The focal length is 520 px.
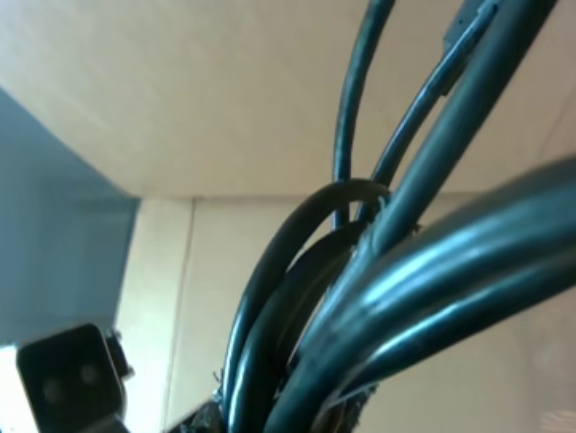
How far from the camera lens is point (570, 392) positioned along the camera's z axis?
699 millimetres

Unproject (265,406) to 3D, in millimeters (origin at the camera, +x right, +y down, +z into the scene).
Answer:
(-3, 28, 76)

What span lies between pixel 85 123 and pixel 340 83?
402 millimetres

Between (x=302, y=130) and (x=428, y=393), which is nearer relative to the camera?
(x=302, y=130)

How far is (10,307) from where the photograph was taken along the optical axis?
108.61 inches

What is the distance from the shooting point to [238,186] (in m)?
0.993

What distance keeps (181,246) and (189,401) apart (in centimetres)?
32.8

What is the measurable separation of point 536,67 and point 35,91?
2.145ft

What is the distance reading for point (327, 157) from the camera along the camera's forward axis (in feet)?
2.837

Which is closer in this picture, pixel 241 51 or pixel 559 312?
pixel 241 51

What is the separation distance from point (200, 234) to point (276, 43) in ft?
1.974

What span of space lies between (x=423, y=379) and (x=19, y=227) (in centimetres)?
264.3

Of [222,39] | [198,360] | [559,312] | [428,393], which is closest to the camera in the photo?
[222,39]

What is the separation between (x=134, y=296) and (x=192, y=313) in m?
0.144

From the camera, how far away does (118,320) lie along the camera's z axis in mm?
1085

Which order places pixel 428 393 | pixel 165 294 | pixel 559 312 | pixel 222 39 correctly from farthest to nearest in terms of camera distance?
pixel 165 294 > pixel 428 393 > pixel 559 312 > pixel 222 39

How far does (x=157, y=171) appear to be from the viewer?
94.9 centimetres

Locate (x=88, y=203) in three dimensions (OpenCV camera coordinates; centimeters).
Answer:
(-134.3, -8.5, 344.3)

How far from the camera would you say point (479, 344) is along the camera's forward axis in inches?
36.54

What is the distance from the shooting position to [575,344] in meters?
0.679

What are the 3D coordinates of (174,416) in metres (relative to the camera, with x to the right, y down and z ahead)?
(-0.219, 0.386, 0.976)

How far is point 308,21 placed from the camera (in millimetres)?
567
